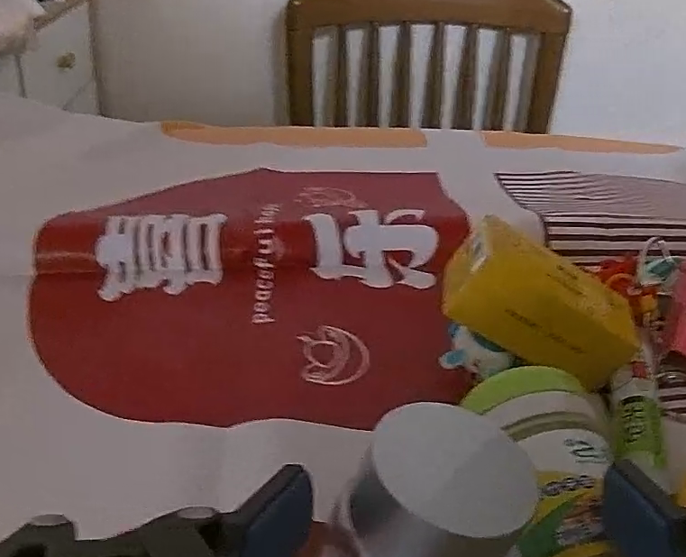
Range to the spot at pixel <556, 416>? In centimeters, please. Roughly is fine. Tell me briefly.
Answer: Approximately 18 cm.
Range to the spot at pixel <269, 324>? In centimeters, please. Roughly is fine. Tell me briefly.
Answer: Approximately 28 cm.
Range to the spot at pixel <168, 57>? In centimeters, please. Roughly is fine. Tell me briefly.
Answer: Approximately 104 cm.
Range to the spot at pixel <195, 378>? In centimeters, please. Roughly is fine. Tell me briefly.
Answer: Approximately 25 cm.
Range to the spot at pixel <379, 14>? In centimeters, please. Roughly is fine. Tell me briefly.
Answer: Approximately 97 cm.
